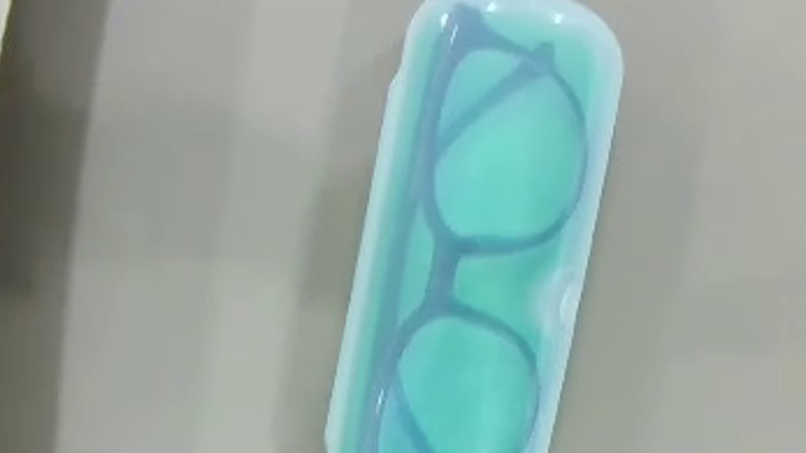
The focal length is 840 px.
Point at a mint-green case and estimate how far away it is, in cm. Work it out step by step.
Position in the image: (468, 286)
Edges: (358, 259), (579, 303)
Size in the image = sqrt((579 - 358)^2 + (303 - 259)^2) = 225 px
True size: about 6.2 cm
Depth = focal length * true size / size in the image = 840 * 6.2 / 225 = 23.1 cm
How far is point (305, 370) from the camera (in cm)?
24.6
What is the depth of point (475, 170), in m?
0.217
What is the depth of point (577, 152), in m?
0.221
